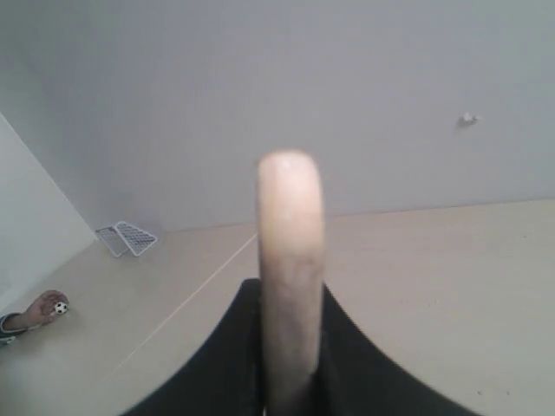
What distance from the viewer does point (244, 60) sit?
72.6 centimetres

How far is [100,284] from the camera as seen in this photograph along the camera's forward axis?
1.317m

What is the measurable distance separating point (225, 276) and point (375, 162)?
37.5cm

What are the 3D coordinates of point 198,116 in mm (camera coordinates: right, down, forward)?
(-167, -160, 917)

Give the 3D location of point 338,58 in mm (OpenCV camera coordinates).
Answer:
(88, -186, 601)

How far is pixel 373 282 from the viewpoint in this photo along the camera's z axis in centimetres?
56.6

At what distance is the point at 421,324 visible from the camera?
455 mm

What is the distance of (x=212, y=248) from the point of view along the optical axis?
104.0 centimetres

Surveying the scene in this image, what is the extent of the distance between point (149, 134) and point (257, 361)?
3.563 feet

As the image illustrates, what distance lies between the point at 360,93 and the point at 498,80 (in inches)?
7.21

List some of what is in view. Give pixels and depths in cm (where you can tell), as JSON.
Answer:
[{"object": "wooden handle", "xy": [290, 261], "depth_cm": 7.2}, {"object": "wire rack", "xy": [126, 237]}, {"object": "small ball", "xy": [60, 307], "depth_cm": 127.2}]

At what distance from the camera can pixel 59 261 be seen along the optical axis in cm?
198.9

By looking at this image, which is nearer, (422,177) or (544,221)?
(544,221)

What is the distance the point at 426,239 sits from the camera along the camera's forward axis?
1.932ft

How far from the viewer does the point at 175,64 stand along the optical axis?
0.858 meters

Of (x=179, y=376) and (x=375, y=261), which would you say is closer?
(x=179, y=376)

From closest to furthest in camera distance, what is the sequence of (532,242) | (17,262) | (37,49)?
1. (532,242)
2. (37,49)
3. (17,262)
